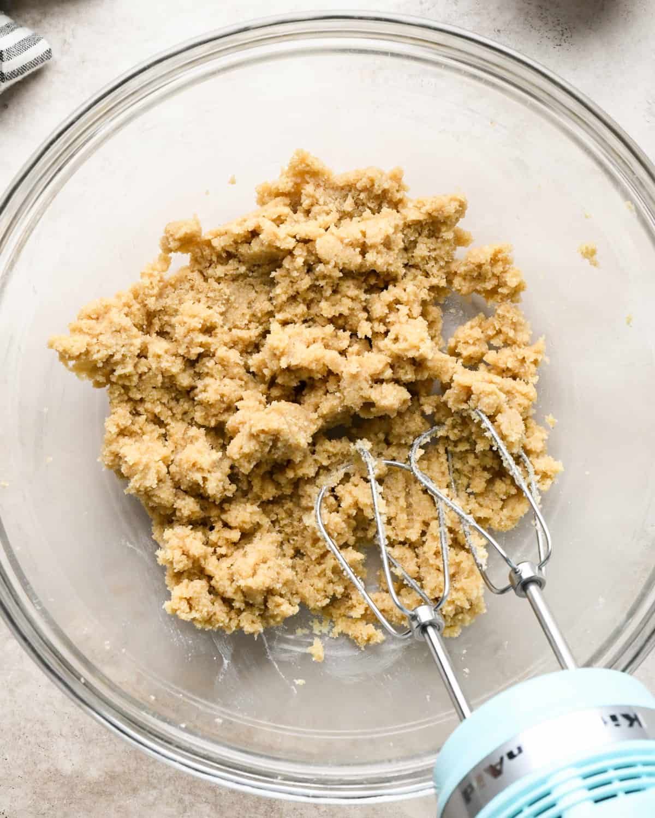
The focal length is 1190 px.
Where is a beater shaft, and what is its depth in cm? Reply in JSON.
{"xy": [446, 672], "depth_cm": 39.3}
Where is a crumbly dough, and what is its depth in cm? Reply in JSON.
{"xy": [308, 392], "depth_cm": 46.6}
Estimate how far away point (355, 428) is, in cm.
47.8
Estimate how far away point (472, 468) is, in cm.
47.3
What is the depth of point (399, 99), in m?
0.499
